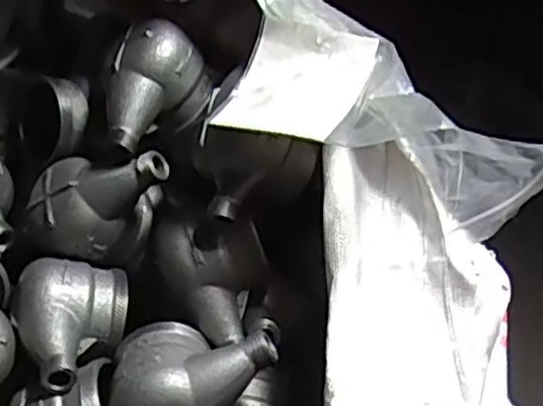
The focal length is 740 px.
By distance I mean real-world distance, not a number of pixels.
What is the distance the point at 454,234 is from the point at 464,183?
61 mm

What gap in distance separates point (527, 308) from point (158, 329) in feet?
3.92

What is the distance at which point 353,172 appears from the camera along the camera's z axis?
21.71 inches

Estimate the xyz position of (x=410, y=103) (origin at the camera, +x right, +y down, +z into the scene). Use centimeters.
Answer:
(8.9, -6.3, 47.6)

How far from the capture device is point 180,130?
0.61 m

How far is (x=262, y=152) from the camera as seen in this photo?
1.740 ft

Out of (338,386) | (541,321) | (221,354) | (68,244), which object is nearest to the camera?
(338,386)

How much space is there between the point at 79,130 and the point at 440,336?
12.92 inches

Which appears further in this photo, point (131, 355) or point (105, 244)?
point (105, 244)

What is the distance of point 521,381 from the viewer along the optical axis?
172.6cm

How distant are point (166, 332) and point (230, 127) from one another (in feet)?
0.53

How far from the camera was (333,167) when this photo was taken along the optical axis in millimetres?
544

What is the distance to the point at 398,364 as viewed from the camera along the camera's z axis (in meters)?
0.49

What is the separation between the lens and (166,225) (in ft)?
1.92

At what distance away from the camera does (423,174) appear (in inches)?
20.71

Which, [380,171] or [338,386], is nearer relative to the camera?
[338,386]

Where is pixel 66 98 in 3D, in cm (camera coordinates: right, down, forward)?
(-16.7, -8.5, 60.2)

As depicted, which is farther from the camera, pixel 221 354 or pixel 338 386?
pixel 221 354

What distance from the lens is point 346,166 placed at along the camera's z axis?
0.55 meters

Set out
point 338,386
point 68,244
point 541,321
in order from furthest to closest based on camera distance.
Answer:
point 541,321 > point 68,244 > point 338,386

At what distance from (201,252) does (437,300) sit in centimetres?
17.7

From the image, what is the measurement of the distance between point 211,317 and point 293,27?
8.86 inches

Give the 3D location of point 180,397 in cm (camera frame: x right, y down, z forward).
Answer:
(-6.2, 13.4, 50.3)
